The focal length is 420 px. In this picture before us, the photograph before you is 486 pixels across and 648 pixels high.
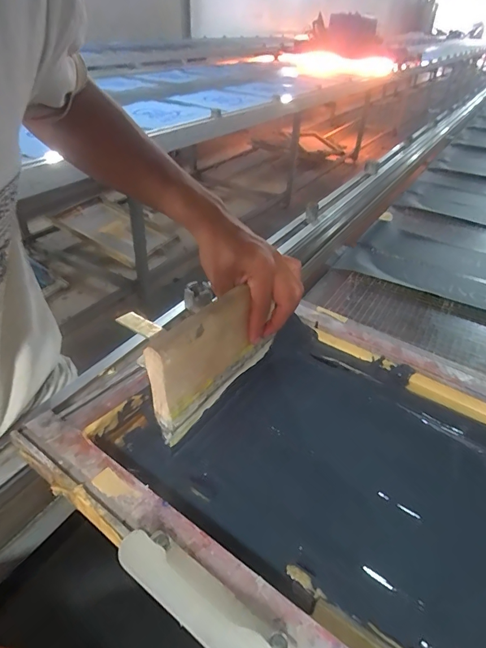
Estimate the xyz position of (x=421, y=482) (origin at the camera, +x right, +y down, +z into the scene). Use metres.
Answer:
(0.171, 0.151, 0.396)

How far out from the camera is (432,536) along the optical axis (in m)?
0.352

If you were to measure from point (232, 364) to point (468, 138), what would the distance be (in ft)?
6.317

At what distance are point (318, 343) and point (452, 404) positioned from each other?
18.0 cm

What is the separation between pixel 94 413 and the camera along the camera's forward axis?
39.4 centimetres

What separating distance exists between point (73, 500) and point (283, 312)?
0.864ft

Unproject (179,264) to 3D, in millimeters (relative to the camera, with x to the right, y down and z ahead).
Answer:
(-351, -326, 2292)

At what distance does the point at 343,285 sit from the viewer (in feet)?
2.375

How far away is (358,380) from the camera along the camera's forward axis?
1.675 ft

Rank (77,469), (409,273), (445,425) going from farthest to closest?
(409,273)
(445,425)
(77,469)

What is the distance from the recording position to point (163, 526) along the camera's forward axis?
30.7 centimetres

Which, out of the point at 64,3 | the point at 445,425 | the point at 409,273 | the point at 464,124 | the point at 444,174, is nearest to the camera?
the point at 64,3

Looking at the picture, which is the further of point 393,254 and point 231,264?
point 393,254

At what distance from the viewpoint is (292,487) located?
1.249 ft

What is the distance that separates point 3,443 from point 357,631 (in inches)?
13.14

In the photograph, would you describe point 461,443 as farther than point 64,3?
Yes

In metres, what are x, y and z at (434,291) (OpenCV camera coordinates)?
(0.316, -0.054, 0.686)

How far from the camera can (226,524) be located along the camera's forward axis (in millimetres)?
339

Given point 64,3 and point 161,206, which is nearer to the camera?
point 64,3

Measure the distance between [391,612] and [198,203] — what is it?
0.380m

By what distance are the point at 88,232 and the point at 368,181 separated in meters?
1.764

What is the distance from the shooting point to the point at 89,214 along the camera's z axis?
2.539 meters

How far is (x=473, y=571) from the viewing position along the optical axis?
1.079 ft
